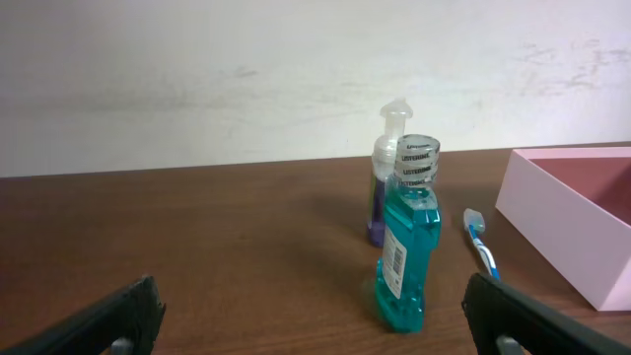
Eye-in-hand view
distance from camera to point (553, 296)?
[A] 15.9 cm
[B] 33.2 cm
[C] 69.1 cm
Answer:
B
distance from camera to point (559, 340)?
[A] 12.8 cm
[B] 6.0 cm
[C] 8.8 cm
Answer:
B
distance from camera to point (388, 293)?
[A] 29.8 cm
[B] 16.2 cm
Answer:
A
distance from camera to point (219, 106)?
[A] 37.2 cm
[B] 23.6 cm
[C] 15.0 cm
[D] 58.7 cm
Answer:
D
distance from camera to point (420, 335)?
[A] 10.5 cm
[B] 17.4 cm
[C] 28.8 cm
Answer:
C
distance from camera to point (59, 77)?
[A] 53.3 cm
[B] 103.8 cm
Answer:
A
